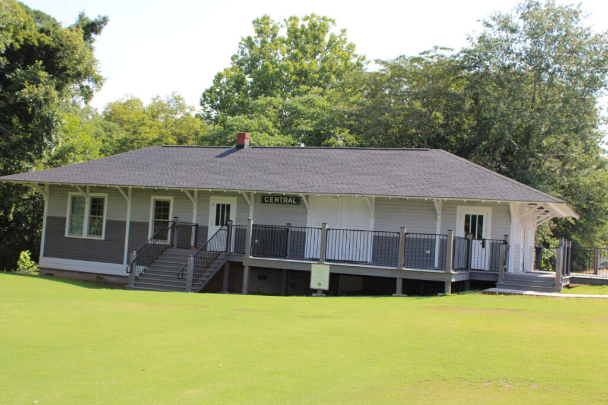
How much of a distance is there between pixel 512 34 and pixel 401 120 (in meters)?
7.96

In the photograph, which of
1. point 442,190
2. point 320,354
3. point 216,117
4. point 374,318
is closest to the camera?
point 320,354

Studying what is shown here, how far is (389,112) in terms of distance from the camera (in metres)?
36.2

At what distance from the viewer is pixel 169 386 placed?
7105 mm

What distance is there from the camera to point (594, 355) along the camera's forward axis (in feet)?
27.6

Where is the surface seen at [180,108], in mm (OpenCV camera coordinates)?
(-16036, -12288, 76375)

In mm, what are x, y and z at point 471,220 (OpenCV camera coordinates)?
(5471, 600, 19141)

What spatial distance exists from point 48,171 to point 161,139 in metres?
29.7

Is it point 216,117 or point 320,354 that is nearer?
point 320,354

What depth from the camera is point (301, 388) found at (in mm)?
7027

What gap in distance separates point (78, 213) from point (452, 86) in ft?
81.6

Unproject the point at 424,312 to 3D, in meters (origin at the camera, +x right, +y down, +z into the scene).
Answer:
(2.62, 2.38, 12.73)

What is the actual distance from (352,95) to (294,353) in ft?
115

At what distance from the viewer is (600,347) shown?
29.3 feet

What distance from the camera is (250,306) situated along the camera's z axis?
537 inches

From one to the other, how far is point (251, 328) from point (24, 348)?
3702 mm

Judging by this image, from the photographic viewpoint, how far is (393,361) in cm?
822

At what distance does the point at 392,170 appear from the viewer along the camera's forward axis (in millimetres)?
21062

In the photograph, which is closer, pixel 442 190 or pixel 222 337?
pixel 222 337

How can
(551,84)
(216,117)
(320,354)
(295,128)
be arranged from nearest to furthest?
(320,354), (551,84), (295,128), (216,117)

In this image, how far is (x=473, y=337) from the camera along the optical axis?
31.7ft

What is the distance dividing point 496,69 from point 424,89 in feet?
14.4

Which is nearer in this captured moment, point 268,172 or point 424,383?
point 424,383
